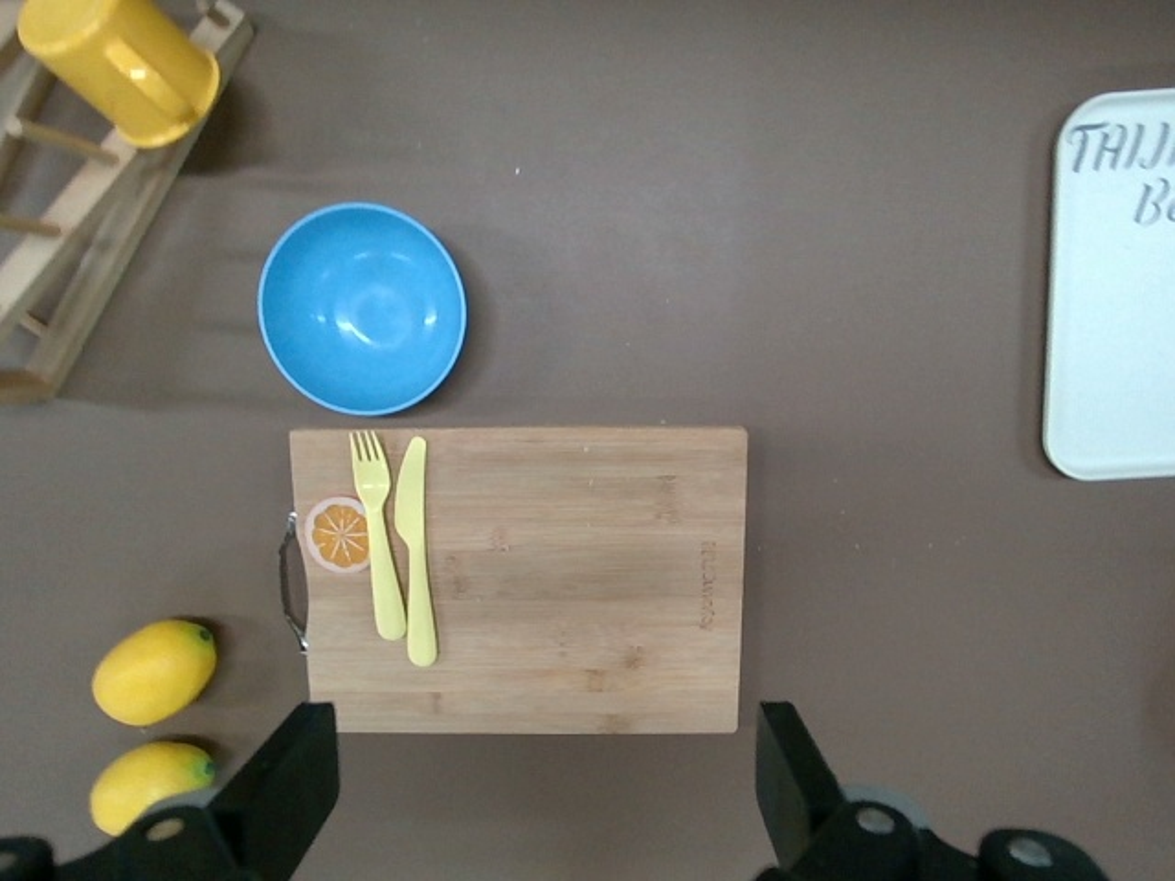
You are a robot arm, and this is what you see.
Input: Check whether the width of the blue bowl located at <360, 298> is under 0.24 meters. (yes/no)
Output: Yes.
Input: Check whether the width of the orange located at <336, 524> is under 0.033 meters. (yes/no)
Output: No.
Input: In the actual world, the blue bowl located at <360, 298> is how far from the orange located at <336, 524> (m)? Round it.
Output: About 0.16 meters, straight-line.
